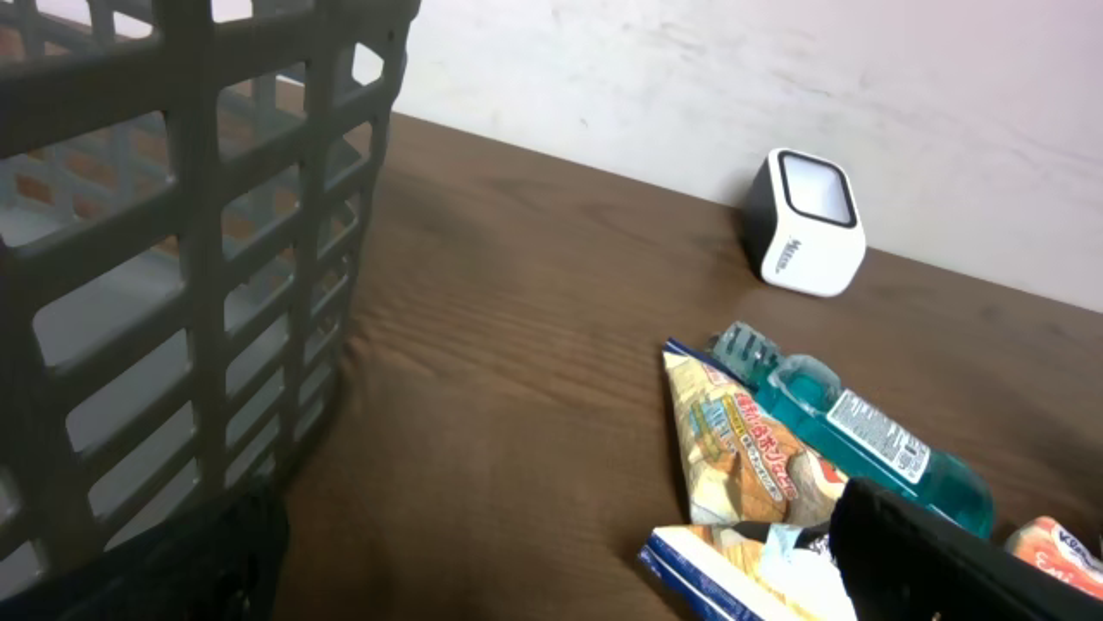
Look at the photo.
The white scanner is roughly 0.123 m across.
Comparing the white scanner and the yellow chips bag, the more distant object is the white scanner.
